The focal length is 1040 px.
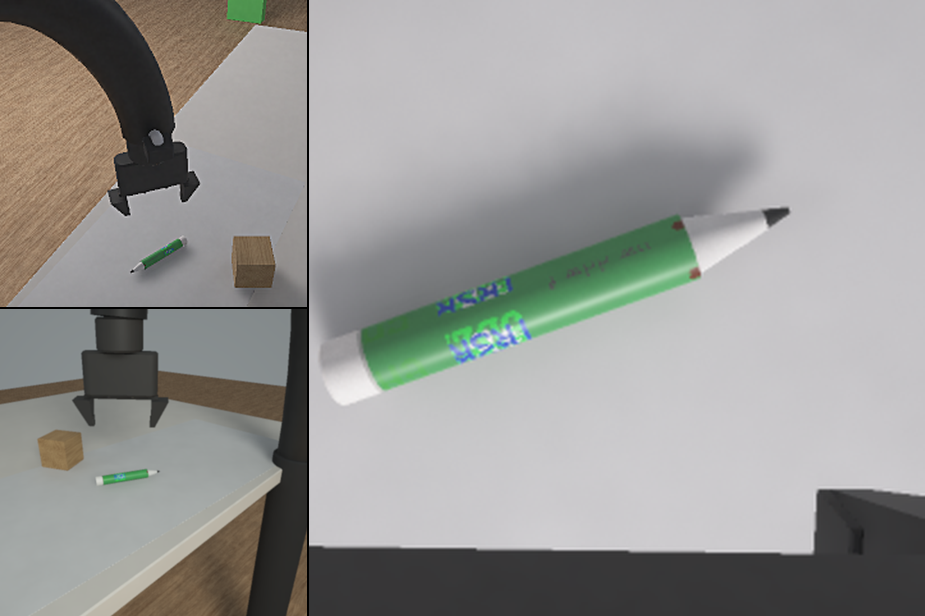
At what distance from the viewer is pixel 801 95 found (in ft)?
0.822

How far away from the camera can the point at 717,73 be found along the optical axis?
0.248 meters

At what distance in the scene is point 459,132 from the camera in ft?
0.809

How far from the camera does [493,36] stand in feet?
0.799

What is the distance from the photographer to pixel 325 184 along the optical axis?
246mm
